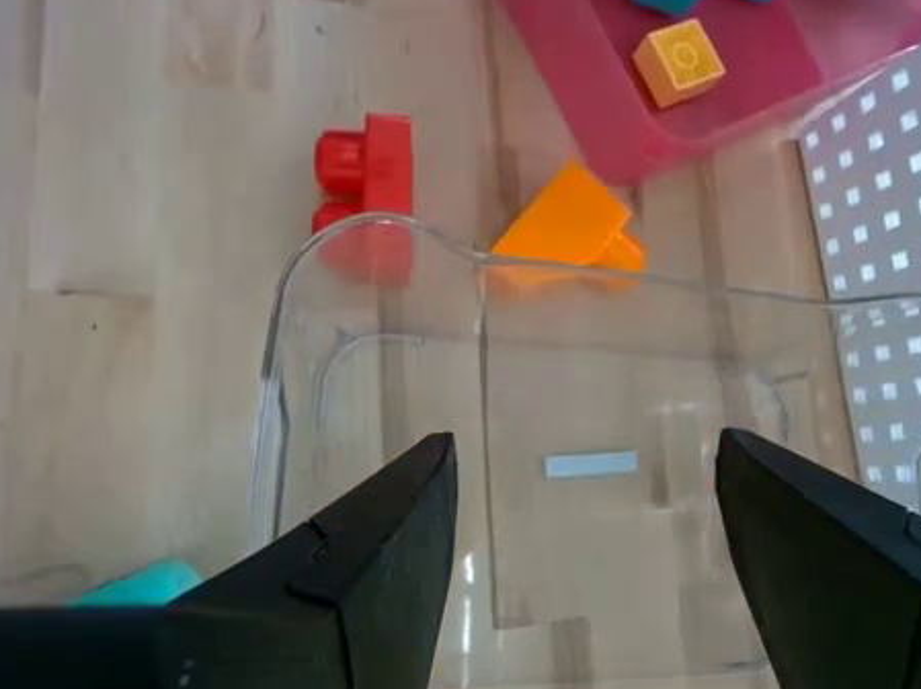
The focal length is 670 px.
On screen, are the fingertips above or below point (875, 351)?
below
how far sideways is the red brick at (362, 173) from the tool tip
left 8.1 centimeters
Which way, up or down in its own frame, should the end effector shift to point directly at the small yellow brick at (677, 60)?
up
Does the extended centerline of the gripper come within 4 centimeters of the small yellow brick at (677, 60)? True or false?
false
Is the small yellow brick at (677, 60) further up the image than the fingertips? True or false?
true
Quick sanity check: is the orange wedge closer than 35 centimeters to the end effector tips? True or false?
true
